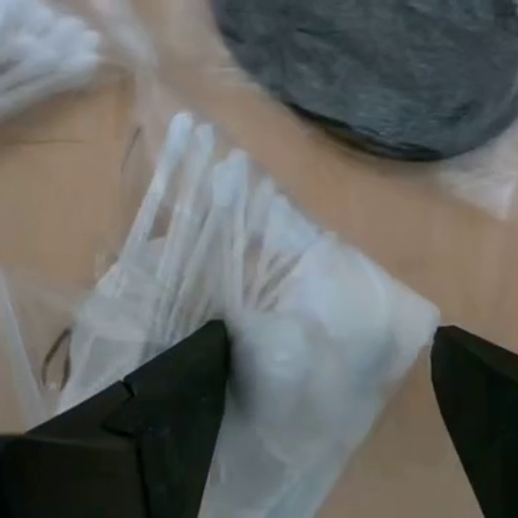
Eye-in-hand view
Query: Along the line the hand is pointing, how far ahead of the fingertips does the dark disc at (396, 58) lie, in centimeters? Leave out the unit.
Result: 3.6
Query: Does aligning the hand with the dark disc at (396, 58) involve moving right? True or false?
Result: True
